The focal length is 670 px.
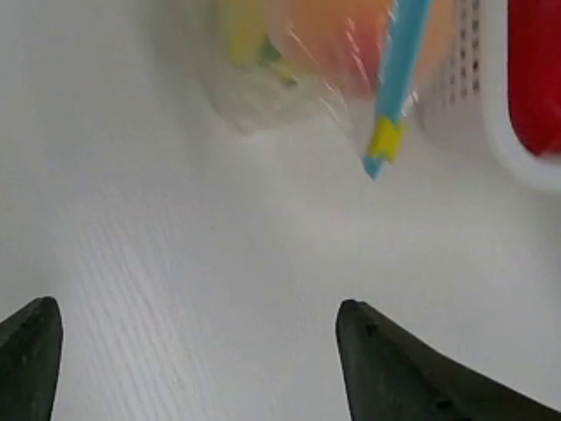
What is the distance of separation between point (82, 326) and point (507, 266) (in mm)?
274

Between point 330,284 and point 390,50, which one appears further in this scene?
point 330,284

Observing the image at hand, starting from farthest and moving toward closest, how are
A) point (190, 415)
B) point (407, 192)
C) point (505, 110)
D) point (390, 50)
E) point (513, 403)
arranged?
1. point (407, 192)
2. point (190, 415)
3. point (505, 110)
4. point (390, 50)
5. point (513, 403)

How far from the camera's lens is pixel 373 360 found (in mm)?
123

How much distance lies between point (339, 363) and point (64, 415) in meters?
0.159

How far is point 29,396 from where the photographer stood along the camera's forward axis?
0.116 meters

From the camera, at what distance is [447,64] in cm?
38.8

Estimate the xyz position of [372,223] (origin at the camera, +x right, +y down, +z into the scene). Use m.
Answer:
(0.054, 0.008, 0.408)

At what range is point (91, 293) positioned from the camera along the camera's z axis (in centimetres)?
33.6

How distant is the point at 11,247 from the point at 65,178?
0.044 metres

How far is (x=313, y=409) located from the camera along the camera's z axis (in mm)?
384

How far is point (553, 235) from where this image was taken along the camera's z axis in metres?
0.465

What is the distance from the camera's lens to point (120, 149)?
1.138 ft

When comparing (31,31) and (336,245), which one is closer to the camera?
(31,31)

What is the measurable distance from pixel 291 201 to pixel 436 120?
100mm

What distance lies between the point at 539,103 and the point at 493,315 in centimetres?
14.1

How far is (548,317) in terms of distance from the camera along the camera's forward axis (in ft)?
1.508

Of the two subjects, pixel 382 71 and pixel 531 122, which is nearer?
pixel 382 71

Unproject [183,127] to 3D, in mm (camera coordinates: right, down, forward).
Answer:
(-53, -45, 362)

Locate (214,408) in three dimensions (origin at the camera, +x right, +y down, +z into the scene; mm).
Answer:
(-36, 108, 359)

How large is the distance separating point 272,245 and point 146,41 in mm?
132

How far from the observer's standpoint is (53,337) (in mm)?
137

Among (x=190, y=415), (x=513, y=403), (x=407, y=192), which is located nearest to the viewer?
(x=513, y=403)
